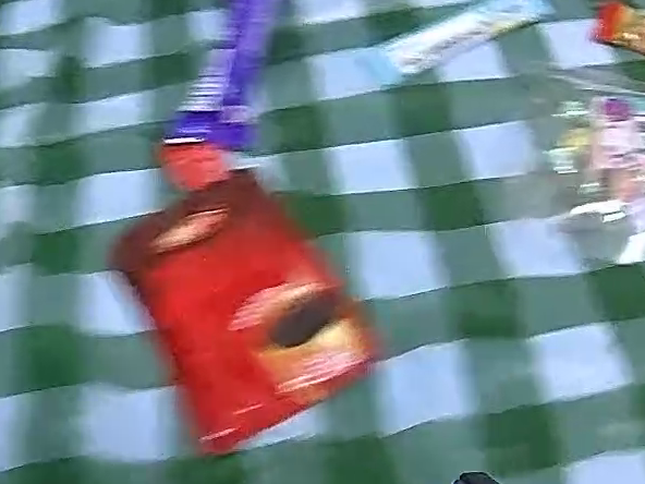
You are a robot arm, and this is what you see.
Would you say the red packet at [260, 329] is wider than 6 centimetres?
=> Yes.
